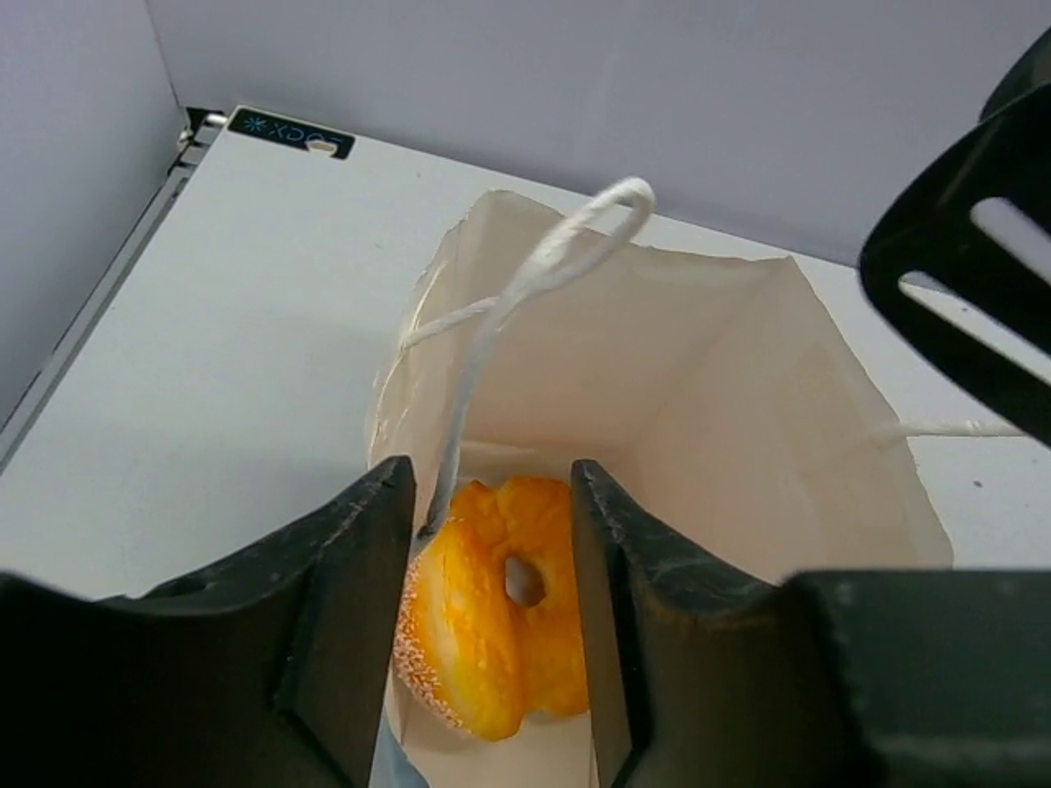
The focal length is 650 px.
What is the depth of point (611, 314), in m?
0.270
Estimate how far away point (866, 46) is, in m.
0.480
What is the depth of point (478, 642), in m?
0.318
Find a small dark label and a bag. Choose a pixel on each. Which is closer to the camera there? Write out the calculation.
Small dark label: at (257, 123), depth ≈ 59.5 cm
Bag: at (698, 373), depth ≈ 29.2 cm
Compare the depths: 29.2 < 59.5
Answer: bag
